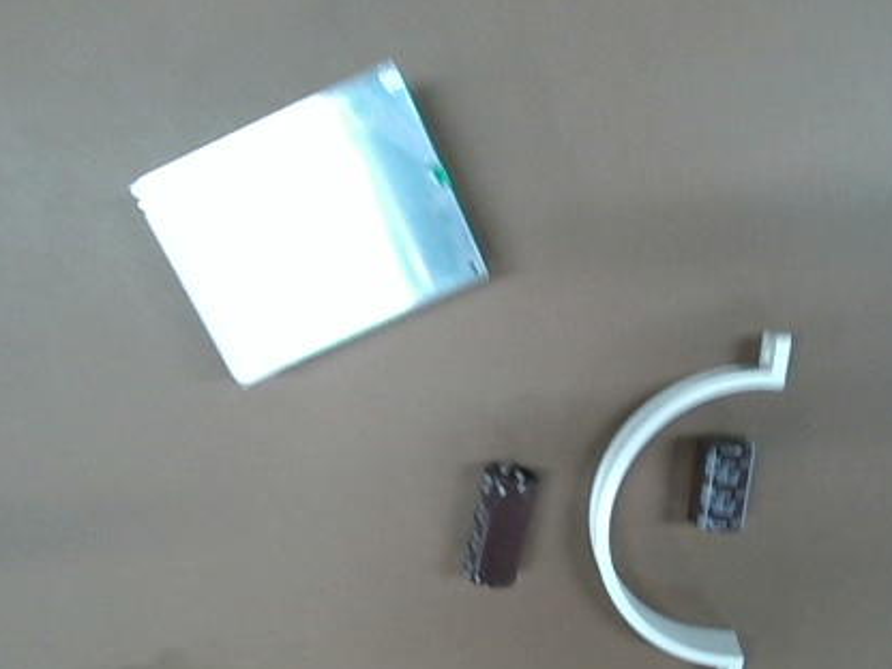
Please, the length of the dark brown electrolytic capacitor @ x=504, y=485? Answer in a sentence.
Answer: Judging from the image, the dark brown electrolytic capacitor @ x=504, y=485 is about 6.6 centimeters long.
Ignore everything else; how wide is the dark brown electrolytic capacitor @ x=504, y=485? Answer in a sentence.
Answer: The real-world width of the dark brown electrolytic capacitor @ x=504, y=485 is close to 2.7 centimeters.
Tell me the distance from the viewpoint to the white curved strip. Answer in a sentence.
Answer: The estimated depth of the white curved strip from the camera is 46.2 centimeters.
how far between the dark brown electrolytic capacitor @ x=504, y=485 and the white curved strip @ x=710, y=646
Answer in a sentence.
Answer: Between the dark brown electrolytic capacitor @ x=504, y=485 and the white curved strip @ x=710, y=646, the distance is 15.0 centimeters.
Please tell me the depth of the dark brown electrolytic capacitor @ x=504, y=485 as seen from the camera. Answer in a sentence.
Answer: The image puts the dark brown electrolytic capacitor @ x=504, y=485 at a depth of 42.5 centimeters.
